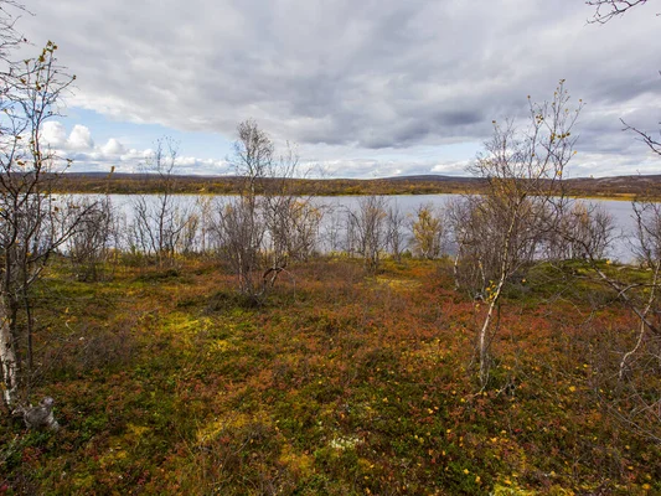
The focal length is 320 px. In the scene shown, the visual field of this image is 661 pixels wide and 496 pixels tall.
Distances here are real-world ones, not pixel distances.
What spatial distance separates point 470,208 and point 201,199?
20.2 m

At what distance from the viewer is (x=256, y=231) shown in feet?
37.8

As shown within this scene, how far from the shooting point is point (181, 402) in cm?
574

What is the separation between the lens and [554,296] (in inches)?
155

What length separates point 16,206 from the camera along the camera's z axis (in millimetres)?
4165

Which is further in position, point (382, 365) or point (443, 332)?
point (443, 332)

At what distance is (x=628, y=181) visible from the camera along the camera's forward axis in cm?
661

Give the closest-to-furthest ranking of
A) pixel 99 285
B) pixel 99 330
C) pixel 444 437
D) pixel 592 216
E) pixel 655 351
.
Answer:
pixel 444 437 → pixel 655 351 → pixel 99 330 → pixel 99 285 → pixel 592 216

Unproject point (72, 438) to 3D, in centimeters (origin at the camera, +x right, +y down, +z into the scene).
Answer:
(-372, 275, 467)

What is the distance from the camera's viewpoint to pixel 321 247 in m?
29.2

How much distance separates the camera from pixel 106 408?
5.39 metres

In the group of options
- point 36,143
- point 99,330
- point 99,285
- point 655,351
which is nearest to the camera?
point 36,143

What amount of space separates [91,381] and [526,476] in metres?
7.52

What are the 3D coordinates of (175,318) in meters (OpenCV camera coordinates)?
(-4.68, 2.12, 9.70)

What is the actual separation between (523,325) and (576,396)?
4.06 metres

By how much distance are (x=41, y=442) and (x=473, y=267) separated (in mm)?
13891

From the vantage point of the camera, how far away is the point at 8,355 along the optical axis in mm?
4562

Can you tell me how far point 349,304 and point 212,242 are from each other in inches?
658

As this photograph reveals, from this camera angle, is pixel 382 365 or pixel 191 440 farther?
pixel 382 365

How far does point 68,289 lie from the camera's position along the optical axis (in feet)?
39.8

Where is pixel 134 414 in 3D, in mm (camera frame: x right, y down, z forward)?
(-3239, 2761, 5325)

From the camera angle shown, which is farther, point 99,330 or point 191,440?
point 99,330

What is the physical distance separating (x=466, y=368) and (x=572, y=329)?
15.9ft
